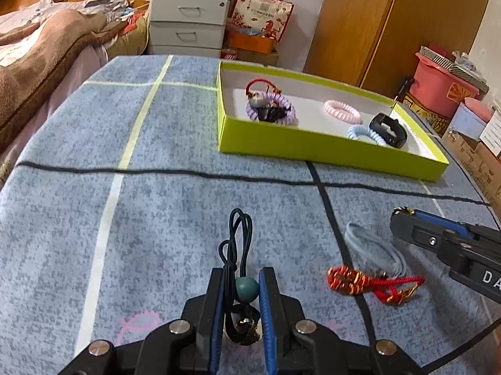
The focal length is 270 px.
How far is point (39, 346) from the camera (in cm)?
9.0
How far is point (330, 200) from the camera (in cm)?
20.1
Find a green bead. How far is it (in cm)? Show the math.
Position in the image: (246, 287)
Opposite edges: (247, 276), (248, 303)
Size in pixels = √((248 − 247)² + (303 − 276)²) = 27 px
True size ≈ 1.2 cm
Depth = focal length × true size / size in pixels = 270 × 1.2 / 27 = 12.0 cm
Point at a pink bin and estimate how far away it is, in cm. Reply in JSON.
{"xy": [447, 88], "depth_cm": 75.7}
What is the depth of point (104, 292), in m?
0.121
